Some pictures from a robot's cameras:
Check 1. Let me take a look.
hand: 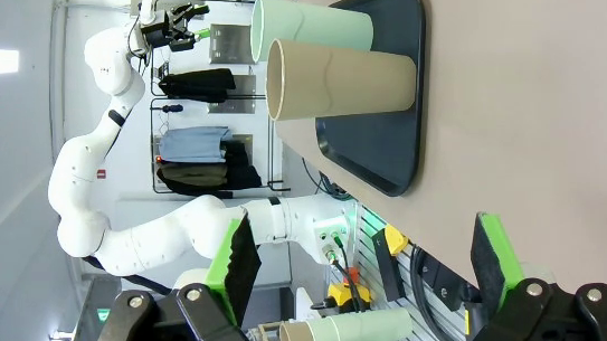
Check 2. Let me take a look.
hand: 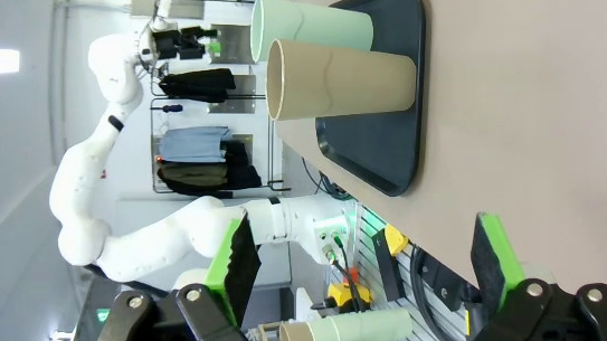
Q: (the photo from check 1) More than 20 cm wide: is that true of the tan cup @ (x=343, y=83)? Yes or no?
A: no
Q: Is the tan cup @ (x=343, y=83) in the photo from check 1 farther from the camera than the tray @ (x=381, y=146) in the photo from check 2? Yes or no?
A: no
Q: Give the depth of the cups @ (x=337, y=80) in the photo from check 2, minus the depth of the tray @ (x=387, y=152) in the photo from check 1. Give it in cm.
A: -11.4 cm
